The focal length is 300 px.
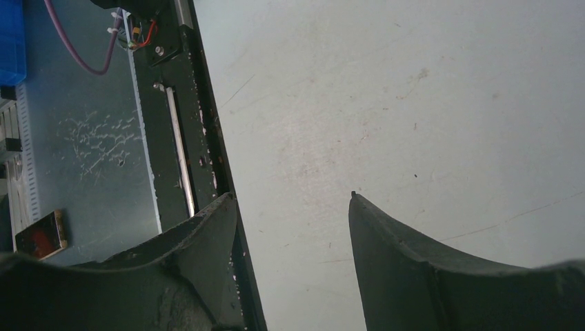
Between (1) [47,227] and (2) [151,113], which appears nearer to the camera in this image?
(2) [151,113]

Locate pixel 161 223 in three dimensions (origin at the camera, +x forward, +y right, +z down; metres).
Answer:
(0.463, -0.209, 0.091)

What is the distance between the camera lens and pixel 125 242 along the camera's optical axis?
497 millimetres

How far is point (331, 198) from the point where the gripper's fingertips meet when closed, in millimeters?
210

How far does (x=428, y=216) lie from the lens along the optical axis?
0.31 meters

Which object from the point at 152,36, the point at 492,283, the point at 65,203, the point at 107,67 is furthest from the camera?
the point at 65,203

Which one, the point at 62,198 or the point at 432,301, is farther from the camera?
the point at 62,198

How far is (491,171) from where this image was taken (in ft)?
0.94

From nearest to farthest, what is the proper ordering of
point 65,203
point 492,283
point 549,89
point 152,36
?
1. point 492,283
2. point 549,89
3. point 152,36
4. point 65,203

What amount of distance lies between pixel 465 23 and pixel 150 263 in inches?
13.85

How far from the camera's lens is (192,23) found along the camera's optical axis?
46.2 centimetres

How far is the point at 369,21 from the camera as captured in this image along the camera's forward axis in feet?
1.11

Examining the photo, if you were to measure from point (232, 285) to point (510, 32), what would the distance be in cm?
43.1

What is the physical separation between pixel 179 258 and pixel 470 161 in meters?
0.30

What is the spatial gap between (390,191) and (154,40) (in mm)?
430

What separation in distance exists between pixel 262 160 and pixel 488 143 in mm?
255

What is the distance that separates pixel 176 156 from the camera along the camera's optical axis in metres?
0.45

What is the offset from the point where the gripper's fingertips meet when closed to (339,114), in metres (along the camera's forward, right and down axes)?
(0.203, 0.054, -0.078)

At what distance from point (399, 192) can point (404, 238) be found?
0.807 feet

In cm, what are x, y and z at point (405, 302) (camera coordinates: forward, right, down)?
(7.3, 2.8, 3.4)

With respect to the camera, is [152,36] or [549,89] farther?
[152,36]

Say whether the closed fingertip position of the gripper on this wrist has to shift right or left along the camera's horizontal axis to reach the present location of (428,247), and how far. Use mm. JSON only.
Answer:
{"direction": "right", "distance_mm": 38}

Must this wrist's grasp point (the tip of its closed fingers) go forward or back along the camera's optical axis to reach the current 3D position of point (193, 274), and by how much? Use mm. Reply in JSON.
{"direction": "back", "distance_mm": 65}

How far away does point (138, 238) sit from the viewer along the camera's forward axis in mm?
485

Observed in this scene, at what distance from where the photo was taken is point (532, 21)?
275 mm

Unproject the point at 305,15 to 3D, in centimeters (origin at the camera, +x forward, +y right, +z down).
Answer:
(37.5, 1.3, -19.0)

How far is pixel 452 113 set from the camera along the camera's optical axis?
301 mm
